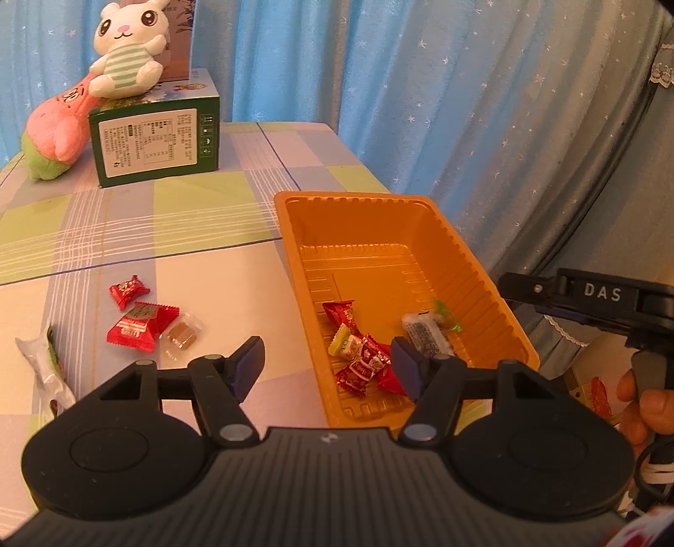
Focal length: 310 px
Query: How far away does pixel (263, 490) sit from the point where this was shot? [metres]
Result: 0.044
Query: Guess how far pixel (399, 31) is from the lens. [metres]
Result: 0.600
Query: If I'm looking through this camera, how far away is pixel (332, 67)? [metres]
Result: 0.600
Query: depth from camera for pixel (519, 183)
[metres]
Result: 0.886
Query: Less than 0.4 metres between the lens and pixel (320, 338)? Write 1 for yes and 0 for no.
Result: 1
